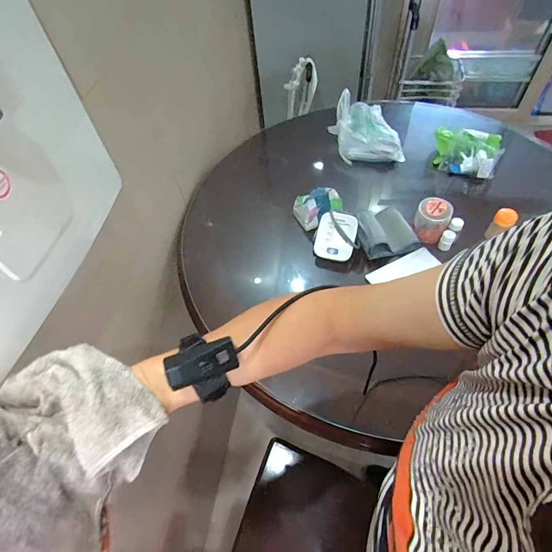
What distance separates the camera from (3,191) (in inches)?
12.99

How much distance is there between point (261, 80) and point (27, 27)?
1.573 meters

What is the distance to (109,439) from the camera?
32.0 centimetres

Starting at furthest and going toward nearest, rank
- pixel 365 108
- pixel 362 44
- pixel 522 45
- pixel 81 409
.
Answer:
pixel 522 45
pixel 362 44
pixel 365 108
pixel 81 409

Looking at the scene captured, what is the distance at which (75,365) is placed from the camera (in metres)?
0.336

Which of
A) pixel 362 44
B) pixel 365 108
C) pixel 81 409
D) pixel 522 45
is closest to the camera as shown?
pixel 81 409

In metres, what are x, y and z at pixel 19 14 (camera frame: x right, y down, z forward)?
(-0.253, -0.258, 0.342)

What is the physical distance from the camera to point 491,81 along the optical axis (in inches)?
84.36

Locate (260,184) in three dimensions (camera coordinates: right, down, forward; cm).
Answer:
(-6.4, -36.8, 139.9)

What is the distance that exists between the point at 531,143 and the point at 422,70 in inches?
38.84

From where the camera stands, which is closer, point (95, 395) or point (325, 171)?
point (95, 395)

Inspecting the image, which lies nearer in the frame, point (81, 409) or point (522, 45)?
point (81, 409)

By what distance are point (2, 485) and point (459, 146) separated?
1.278m

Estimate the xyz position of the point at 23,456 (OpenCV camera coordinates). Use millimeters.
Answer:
(-223, 159, 305)

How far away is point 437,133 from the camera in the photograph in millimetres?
1162

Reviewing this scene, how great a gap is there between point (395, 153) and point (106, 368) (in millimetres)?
1109

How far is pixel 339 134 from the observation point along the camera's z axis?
3.944 feet

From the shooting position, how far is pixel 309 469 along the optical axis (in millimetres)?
1085

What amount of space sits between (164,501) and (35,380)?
124.8cm

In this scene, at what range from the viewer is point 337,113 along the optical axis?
48.13 inches

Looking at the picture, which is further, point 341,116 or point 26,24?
point 341,116

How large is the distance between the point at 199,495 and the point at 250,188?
1234 mm

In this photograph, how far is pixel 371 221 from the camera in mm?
971
